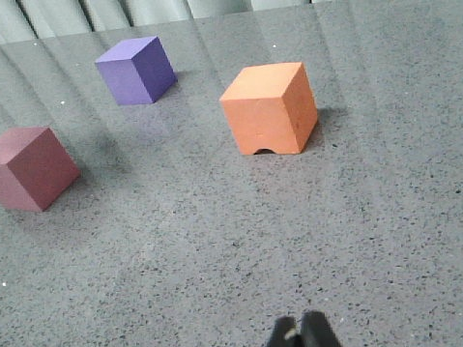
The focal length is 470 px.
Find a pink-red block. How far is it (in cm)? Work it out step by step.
Position in the image: (34, 168)
Opposite edges: (36, 128), (36, 211)
Apparent size = 211 − 128 = 83 px
Real size ≈ 8.0 cm
Depth = focal length × real size ÷ apparent size = 470 × 8.0 ÷ 83 = 45.3 cm
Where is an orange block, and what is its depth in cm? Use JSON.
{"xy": [268, 101], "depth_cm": 40.2}
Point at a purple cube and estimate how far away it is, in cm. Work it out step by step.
Position in the image: (134, 68)
Opposite edges: (121, 42), (155, 101)
Apparent size = √((155 − 121)² + (101 − 42)²) = 68 px
Real size ≈ 8.4 cm
Depth = focal length × real size ÷ apparent size = 470 × 8.4 ÷ 68 = 58.1 cm
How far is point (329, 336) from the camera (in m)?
0.100
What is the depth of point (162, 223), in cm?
40.7
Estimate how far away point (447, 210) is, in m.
0.336
